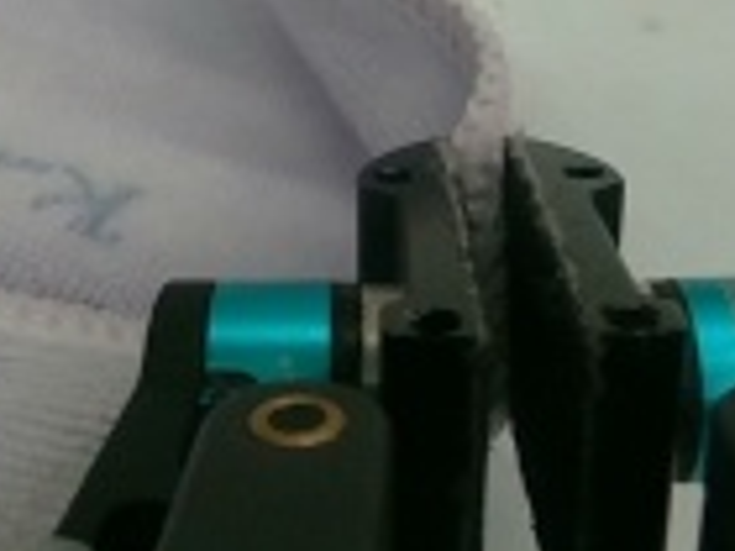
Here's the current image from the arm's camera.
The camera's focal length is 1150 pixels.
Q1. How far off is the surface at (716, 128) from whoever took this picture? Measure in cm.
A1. About 13.9 centimetres.

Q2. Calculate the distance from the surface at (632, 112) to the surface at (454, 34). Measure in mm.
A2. About 32 millimetres.

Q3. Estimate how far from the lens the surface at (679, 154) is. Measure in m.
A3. About 0.137 metres.

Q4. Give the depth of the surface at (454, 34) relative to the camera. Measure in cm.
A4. About 11.6 centimetres.

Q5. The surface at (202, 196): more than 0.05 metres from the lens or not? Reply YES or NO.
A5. YES.

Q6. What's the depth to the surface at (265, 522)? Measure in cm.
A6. About 6.2 centimetres.

